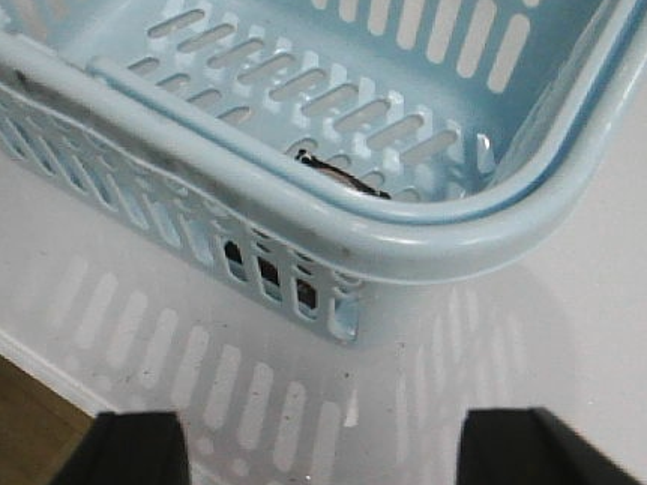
Q1. What's the camera depth reading for the spot at pixel <376, 5>?
(A) 417 millimeters (B) 191 millimeters
A1. A

Q2. What's the depth of the spot at pixel <617, 481> in this frame?
(A) 86 millimeters (B) 49 millimeters
A2. A

Q3. The spot at pixel <487, 398> is less than 200 millimeters from camera, true?
(A) Yes (B) No
A3. B

Q4. depth of the spot at pixel <334, 251>
(A) 199 millimeters (B) 303 millimeters
A4. A

Q5. Which is nearer in depth, the spot at pixel <419, 132> or the spot at pixel <48, 140>?
(A) the spot at pixel <48, 140> (B) the spot at pixel <419, 132>
A5. A

Q6. Estimate the distance from the camera to the spot at pixel <206, 77>.
(A) 745 millimeters (B) 443 millimeters
A6. B

